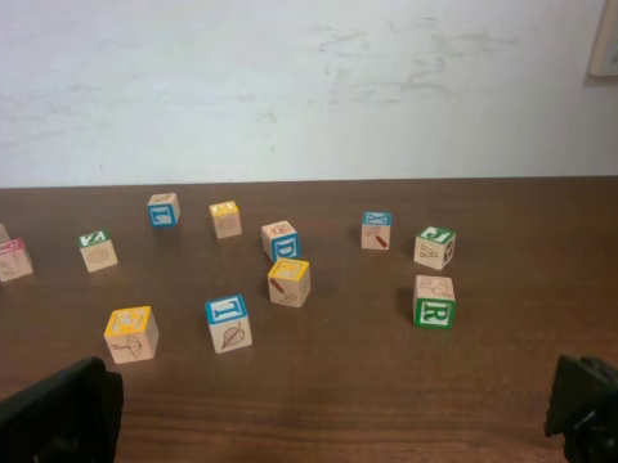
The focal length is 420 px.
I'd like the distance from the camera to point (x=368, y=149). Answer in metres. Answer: 0.590m.
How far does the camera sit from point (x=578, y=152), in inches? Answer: 22.4in.
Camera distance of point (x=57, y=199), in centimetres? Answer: 61.2cm.
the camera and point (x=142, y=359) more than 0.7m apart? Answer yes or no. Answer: No.
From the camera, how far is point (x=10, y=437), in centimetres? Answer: 6.3cm.
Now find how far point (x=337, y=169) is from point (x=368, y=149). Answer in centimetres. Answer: 5.3cm.
